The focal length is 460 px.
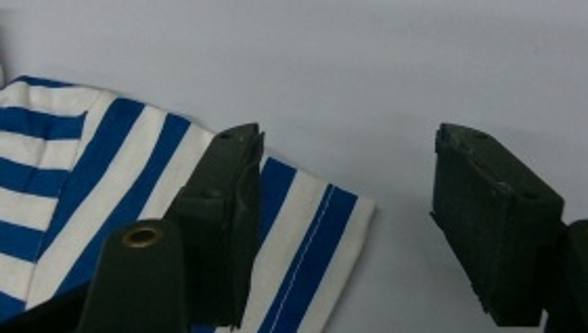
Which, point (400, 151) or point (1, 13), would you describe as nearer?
point (400, 151)

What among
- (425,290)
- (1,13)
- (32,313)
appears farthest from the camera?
(1,13)

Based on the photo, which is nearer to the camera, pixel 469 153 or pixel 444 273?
pixel 469 153

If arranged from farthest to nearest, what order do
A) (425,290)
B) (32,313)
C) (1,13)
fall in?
(1,13), (425,290), (32,313)

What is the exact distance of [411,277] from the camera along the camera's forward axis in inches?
4.73

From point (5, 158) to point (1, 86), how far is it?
27 millimetres

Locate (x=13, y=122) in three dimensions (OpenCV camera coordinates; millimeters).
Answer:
(-90, -14, 148)

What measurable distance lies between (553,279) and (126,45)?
5.65 inches

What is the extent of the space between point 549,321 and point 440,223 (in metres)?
0.05

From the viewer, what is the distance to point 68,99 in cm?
14.8

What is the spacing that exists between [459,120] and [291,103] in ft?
0.16

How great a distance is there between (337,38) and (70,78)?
9.2 cm

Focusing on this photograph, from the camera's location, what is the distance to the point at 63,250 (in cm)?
13.6

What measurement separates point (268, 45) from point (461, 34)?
0.201 ft

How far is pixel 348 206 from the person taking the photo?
12.4 centimetres

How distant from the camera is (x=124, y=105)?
0.14 metres

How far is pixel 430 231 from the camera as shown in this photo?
12.2 cm

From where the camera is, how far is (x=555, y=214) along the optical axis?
0.07 meters

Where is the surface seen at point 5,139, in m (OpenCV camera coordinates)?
(-0.093, -0.009, 0.148)

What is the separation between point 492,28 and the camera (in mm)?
136

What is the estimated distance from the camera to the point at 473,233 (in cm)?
8.3

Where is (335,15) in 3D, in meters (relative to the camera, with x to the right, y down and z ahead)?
(0.014, -0.050, 0.146)
